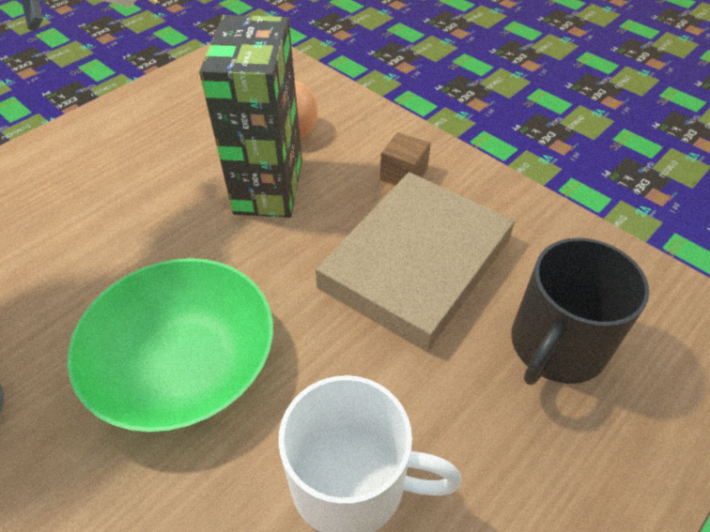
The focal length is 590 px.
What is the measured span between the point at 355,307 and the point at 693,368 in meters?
0.291

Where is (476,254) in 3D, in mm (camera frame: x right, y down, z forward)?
(111, -10, 535)

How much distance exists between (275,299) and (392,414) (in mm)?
183

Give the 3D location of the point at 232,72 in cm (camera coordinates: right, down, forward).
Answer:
(-10.0, -15.7, 47.6)

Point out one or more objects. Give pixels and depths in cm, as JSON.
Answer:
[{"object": "block", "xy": [404, 158], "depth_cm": 60.4}, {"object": "box", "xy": [254, 113], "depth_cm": 50.5}, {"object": "bowl", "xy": [170, 344], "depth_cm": 50.5}]

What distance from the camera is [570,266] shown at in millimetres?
493

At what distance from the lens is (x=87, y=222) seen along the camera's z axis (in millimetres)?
602

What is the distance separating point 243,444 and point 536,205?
1.244ft

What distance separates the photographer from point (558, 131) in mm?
2177

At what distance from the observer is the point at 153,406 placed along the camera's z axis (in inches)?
18.33

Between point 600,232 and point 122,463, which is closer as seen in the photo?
point 122,463

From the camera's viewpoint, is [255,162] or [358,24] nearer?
[255,162]

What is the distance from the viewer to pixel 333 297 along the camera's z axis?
541mm

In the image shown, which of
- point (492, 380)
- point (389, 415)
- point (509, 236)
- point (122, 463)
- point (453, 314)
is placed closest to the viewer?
point (389, 415)

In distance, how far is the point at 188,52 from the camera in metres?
2.526

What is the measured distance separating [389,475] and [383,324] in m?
0.133

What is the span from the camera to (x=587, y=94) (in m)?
2.324

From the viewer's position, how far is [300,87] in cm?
64.2
